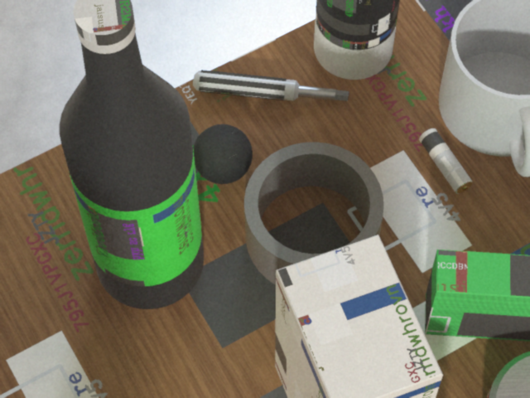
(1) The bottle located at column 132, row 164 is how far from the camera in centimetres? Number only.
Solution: 76.8
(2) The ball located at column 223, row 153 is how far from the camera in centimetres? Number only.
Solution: 95.0
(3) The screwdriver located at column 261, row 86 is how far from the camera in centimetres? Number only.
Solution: 100.5
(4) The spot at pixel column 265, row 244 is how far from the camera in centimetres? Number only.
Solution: 91.0
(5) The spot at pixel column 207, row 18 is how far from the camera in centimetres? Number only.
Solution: 201.2
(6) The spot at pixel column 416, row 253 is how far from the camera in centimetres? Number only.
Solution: 96.0
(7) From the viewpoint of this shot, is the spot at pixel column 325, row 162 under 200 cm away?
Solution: Yes.
